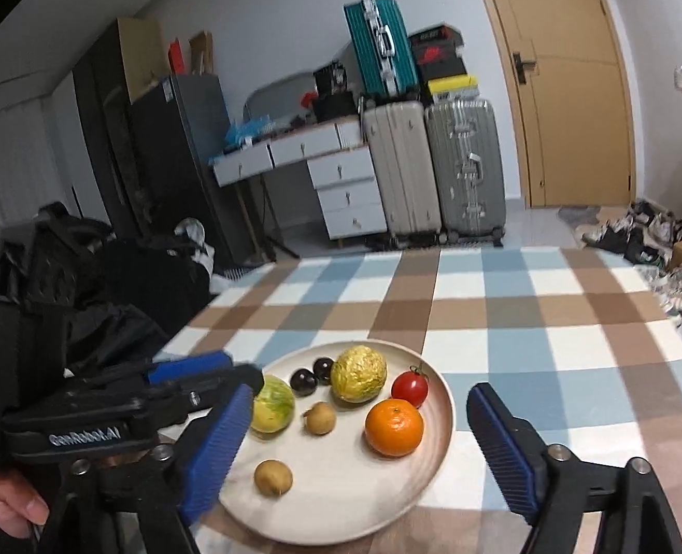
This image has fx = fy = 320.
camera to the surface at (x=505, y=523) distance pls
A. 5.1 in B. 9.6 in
A.
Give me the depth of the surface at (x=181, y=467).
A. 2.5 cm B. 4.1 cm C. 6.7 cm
C.
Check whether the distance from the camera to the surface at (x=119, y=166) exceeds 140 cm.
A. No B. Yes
B.
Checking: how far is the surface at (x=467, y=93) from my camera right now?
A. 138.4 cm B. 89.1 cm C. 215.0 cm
A.
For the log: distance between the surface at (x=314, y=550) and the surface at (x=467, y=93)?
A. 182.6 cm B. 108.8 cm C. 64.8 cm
A.
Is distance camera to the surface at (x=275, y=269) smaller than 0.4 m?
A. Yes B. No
B.
